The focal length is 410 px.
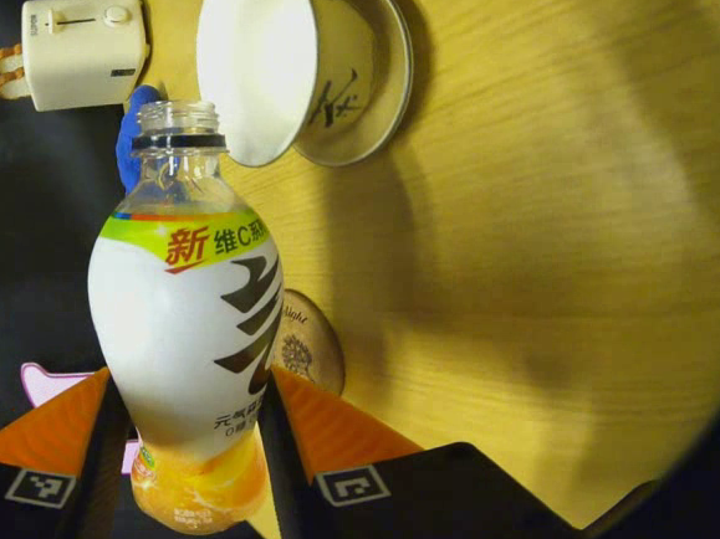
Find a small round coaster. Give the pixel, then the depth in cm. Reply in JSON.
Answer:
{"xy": [310, 348], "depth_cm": 23.6}

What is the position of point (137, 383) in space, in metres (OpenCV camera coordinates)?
(-0.058, 0.039, 0.095)

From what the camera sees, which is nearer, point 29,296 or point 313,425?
point 313,425

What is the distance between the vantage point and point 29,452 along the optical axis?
0.203 feet

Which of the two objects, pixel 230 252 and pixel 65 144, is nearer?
pixel 230 252

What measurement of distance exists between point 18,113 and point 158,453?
65.5 cm

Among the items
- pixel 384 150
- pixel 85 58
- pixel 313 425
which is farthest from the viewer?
pixel 85 58

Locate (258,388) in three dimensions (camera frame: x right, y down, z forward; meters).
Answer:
(-0.028, 0.042, 0.115)

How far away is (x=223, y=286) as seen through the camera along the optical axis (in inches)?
3.60

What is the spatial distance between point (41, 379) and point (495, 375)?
0.622 metres

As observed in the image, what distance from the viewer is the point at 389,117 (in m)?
0.150

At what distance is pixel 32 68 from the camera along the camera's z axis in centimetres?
26.1

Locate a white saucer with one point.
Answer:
(381, 65)

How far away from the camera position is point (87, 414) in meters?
0.087

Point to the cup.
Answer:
(284, 56)

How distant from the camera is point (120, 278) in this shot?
0.083m

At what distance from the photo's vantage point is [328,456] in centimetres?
9.3

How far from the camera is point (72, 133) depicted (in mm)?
477

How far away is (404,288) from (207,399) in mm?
111

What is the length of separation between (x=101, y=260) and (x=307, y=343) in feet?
0.537

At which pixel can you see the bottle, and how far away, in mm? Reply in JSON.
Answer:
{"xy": [185, 314], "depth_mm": 88}
